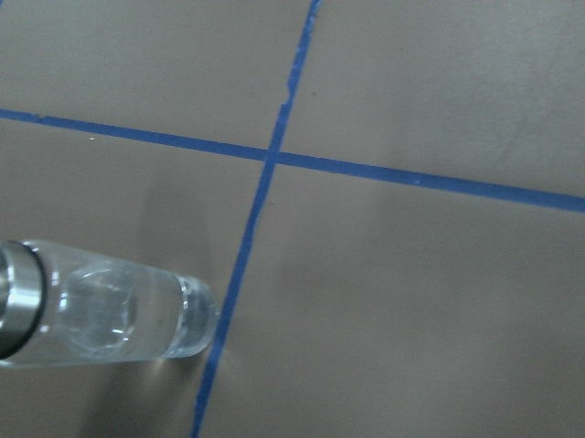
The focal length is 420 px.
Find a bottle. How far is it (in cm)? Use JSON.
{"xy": [76, 306], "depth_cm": 21.0}
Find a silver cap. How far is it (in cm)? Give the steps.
Position in the image: (21, 274)
Opposite edges: (21, 245), (21, 346)
Apparent size = 346 - 245 = 101 px
Physical size ~ 4.7 cm
Distance = focal length * physical size / apparent size = 420 * 4.7 / 101 = 19.5 cm
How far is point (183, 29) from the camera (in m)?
0.399
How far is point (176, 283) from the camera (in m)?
0.282
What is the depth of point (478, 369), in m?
0.261
